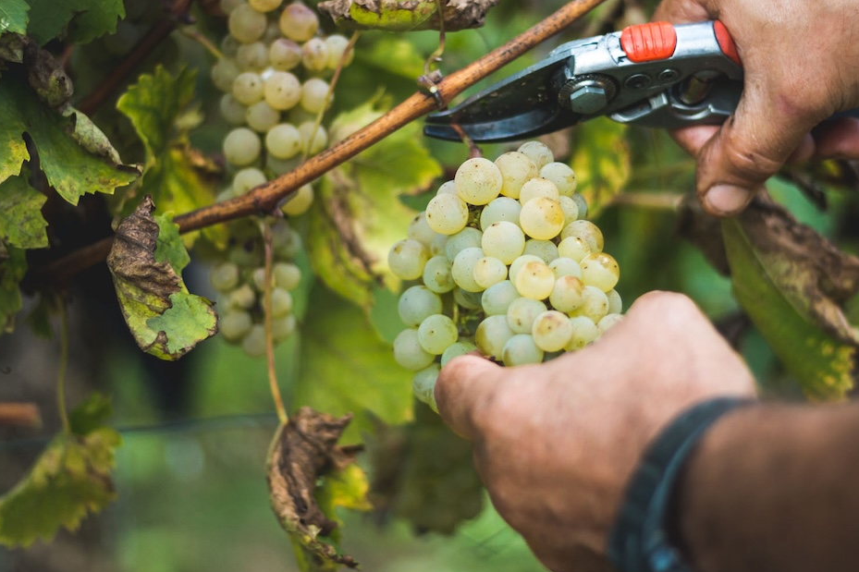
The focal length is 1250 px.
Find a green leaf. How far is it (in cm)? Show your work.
Position in the image: (367, 207)
Edge pixels: (338, 294), (381, 112)
Apparent size = √((381 - 338)² + (294 - 112)²) = 187 px
Physical size ≈ 7.9 cm
Distance = focal length × physical size / apparent size = 1250 × 7.9 / 187 = 52.8 cm
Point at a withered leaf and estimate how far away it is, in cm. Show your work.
Position in the image: (411, 12)
Edge pixels: (323, 12), (498, 1)
Apparent size = √((498 - 323)² + (12 - 1)²) = 175 px
Physical size ≈ 6.3 cm
Distance = focal length × physical size / apparent size = 1250 × 6.3 / 175 = 45.0 cm
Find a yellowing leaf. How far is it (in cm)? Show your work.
Position in the image: (156, 286)
Edge pixels: (132, 213), (181, 356)
Apparent size = √((181 - 132)² + (356 - 213)²) = 151 px
Physical size ≈ 5.1 cm
Distance = focal length × physical size / apparent size = 1250 × 5.1 / 151 = 42.2 cm
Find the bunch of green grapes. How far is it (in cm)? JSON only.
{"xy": [267, 121], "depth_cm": 50.6}
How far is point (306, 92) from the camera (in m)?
0.506
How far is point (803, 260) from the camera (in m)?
0.542
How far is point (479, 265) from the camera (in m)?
0.415
